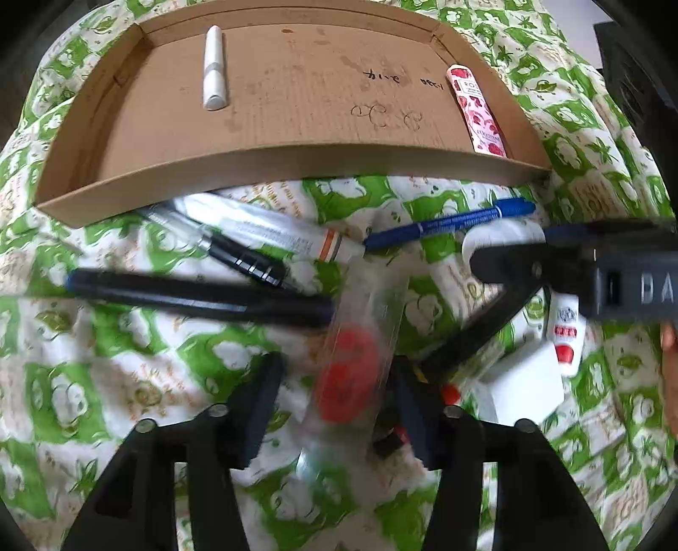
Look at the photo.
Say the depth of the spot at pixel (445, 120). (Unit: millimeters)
I'd say 141mm.
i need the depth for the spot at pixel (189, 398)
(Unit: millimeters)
Its depth is about 91mm.
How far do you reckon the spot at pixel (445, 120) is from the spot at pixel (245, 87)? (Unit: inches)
About 5.3in.
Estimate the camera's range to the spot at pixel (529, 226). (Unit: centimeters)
The spot at pixel (529, 226) sits about 12.7cm away.
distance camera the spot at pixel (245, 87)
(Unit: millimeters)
That's 114mm.
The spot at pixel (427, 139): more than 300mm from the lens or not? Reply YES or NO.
NO
